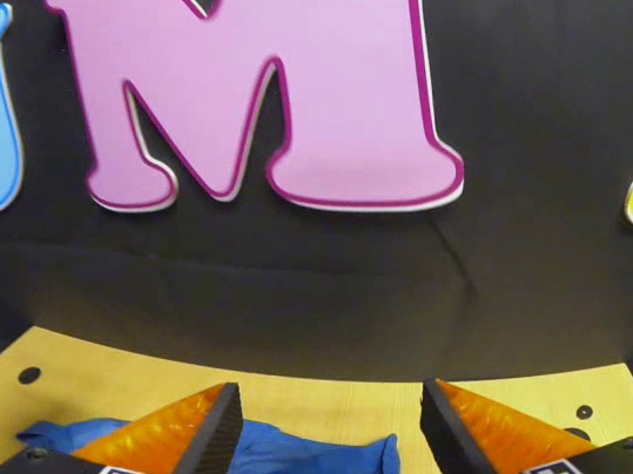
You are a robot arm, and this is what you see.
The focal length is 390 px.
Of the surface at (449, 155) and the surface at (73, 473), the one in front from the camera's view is the surface at (73, 473).
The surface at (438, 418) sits 11.4 cm from the camera.
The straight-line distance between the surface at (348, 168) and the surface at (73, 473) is 27.2 cm.
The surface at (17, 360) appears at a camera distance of 53.7 cm.
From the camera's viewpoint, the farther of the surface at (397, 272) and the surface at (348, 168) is the surface at (397, 272).
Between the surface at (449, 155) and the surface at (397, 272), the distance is 13.5 cm.
